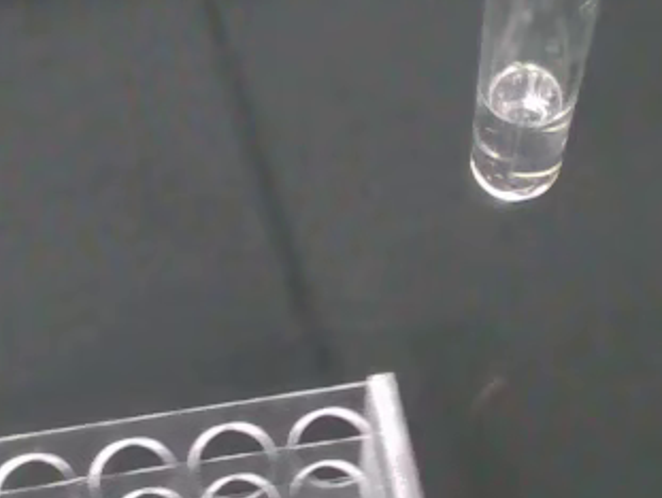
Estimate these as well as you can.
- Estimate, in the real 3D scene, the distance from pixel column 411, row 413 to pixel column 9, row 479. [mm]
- approx. 119 mm
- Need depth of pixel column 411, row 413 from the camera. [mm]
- approx. 388 mm
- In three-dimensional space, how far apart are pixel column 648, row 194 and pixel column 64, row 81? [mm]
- approx. 200 mm
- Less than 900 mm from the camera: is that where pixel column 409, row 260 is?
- yes
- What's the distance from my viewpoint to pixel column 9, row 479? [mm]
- approx. 368 mm
